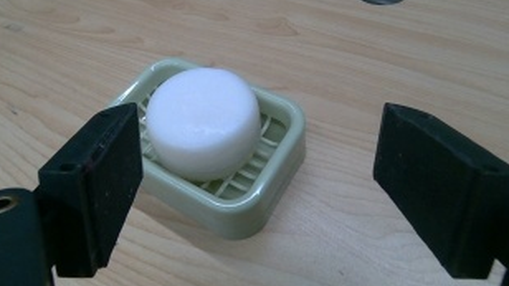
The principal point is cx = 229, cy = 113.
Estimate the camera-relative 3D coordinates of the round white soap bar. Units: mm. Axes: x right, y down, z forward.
(-13, 3, 194)
